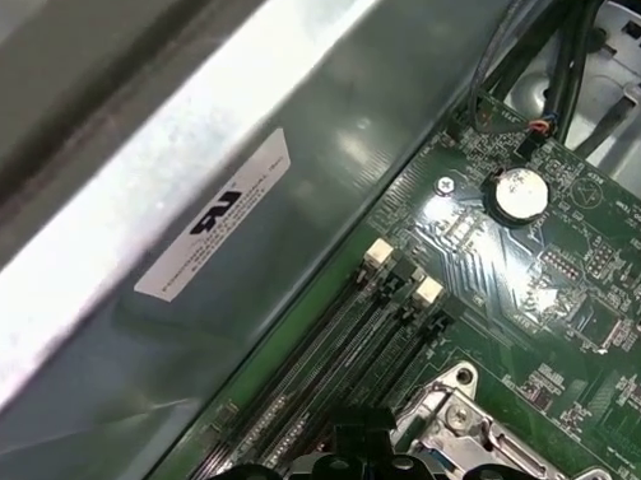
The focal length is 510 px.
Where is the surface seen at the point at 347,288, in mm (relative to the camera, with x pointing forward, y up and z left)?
(183, -18, -10)

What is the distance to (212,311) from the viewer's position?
110 millimetres

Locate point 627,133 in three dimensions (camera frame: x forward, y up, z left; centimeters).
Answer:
(21.3, 4.6, -13.3)

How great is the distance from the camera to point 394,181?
0.194 m

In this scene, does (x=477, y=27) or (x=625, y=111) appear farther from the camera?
(x=625, y=111)

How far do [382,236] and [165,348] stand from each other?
10.8 centimetres

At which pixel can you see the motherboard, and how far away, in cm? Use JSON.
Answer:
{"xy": [563, 283], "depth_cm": 18.5}

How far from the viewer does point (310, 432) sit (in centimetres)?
17.4

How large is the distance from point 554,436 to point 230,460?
0.370 ft

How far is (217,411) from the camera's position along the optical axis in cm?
17.7

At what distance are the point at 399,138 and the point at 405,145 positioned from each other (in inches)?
0.77

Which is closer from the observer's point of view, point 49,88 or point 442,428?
point 49,88

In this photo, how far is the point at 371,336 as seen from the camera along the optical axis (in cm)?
18.0

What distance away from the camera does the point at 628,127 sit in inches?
8.41

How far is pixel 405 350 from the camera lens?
17.9cm

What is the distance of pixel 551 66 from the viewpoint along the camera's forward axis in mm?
220

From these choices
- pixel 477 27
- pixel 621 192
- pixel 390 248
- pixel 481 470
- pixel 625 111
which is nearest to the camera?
pixel 481 470

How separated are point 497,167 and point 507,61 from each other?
2.41 inches
